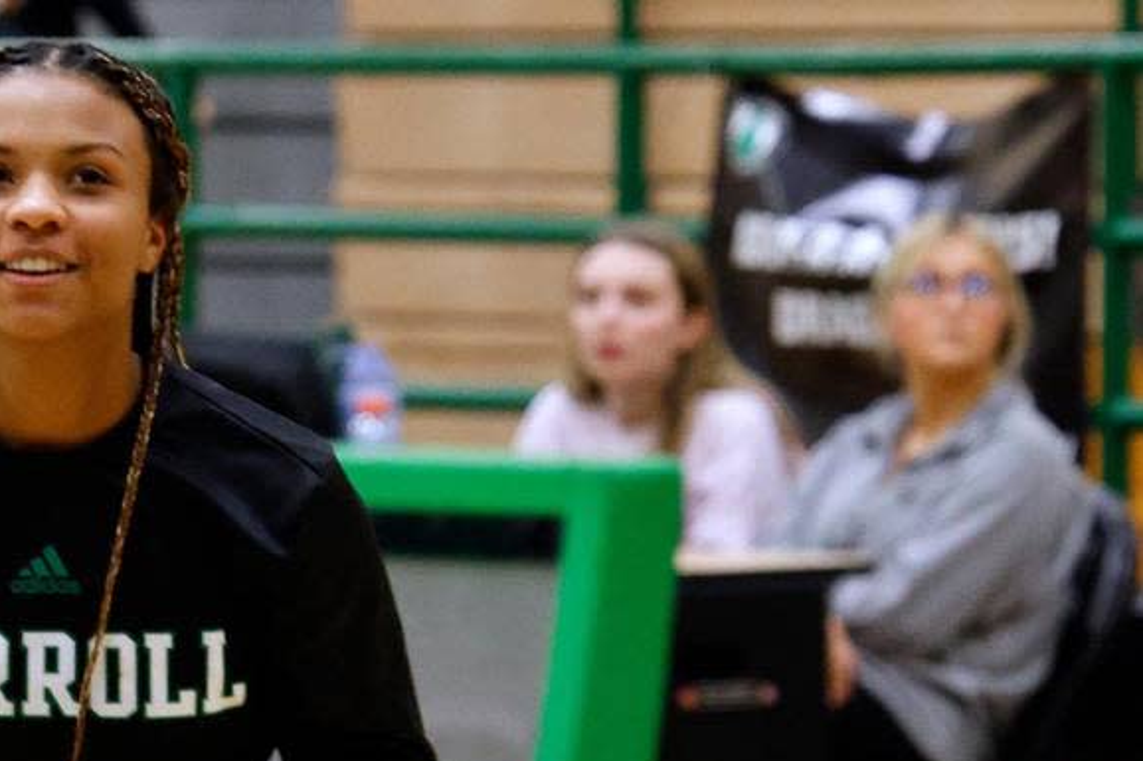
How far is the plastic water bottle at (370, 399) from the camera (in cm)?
1728.6
